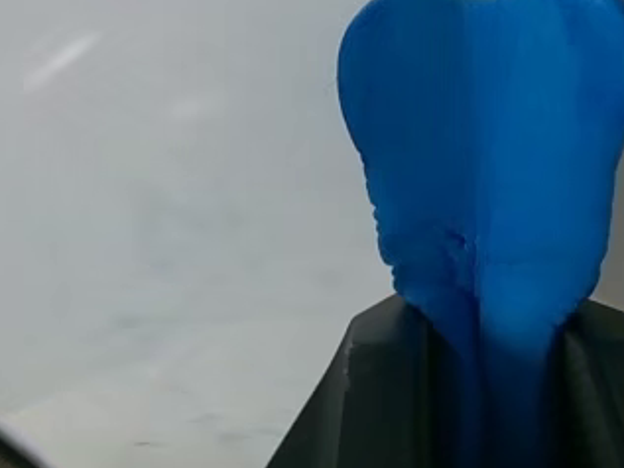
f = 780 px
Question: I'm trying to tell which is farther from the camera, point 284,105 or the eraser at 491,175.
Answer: point 284,105

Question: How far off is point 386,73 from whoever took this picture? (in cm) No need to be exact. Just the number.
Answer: 9

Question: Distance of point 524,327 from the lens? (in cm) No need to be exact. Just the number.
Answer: 8

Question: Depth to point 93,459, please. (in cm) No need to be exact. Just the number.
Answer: 19

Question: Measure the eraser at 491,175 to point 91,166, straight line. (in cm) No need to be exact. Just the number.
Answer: 7

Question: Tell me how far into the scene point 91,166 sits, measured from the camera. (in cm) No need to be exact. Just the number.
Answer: 12

